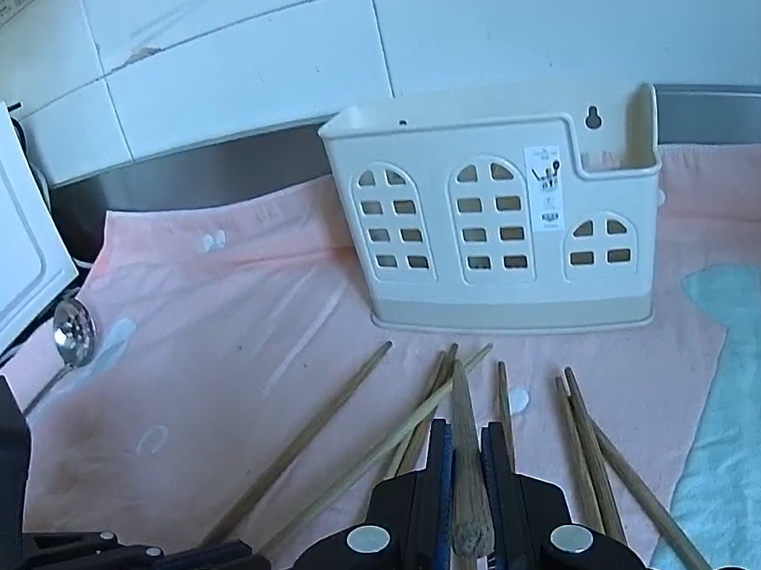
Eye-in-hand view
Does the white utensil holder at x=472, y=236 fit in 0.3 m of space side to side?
Yes
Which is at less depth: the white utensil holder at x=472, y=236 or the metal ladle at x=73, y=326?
white utensil holder
